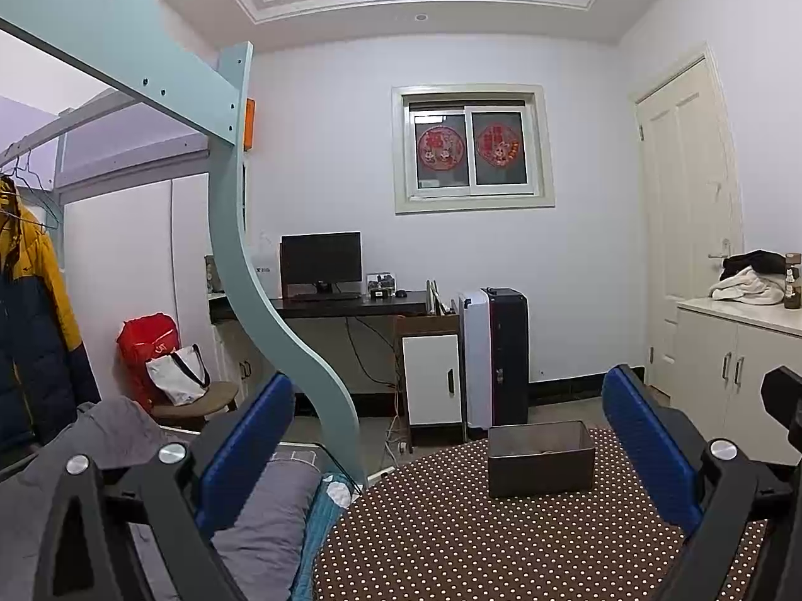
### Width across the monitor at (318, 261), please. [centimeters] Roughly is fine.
32

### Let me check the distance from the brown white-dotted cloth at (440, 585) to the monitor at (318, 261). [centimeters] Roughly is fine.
212

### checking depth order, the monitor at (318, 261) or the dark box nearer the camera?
dark box

